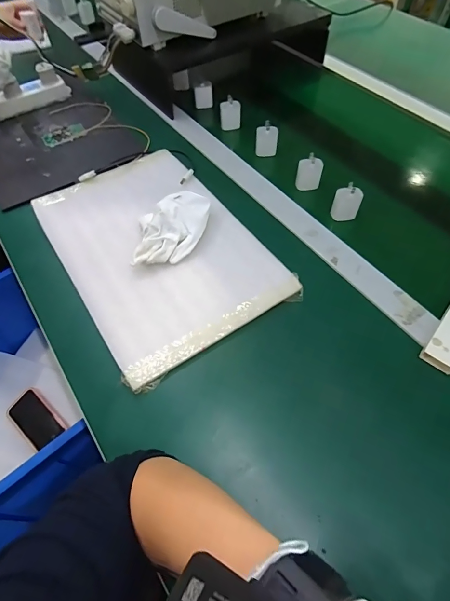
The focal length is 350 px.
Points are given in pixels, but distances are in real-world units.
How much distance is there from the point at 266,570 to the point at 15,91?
946 millimetres

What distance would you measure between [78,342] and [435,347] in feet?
1.50

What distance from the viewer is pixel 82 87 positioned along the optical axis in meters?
0.83

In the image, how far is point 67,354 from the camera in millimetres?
456

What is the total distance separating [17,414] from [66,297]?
18.39 inches

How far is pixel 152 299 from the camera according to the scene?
0.50 meters

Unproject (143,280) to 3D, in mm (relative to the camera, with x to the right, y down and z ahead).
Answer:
(-120, -30, 517)

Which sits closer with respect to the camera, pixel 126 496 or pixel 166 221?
pixel 126 496

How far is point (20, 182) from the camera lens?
25.89 inches

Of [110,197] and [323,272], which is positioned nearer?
[323,272]

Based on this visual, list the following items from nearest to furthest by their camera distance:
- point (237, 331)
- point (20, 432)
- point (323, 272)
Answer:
1. point (237, 331)
2. point (323, 272)
3. point (20, 432)

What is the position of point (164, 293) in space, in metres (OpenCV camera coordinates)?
(-0.087, -0.010, 0.506)

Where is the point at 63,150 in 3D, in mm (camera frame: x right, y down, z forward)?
(-325, -303, 708)

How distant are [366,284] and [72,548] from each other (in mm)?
451

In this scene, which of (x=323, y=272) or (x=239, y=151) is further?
(x=239, y=151)

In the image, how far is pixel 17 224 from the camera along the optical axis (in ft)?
1.94

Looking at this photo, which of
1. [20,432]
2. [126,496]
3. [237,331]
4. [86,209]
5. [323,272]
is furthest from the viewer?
[20,432]

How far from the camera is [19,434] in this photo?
0.80 metres

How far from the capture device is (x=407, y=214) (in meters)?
0.75

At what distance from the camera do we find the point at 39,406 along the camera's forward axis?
815 mm

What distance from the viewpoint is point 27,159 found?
2.266 ft

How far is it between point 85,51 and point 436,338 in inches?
44.35

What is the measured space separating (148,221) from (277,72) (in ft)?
2.06
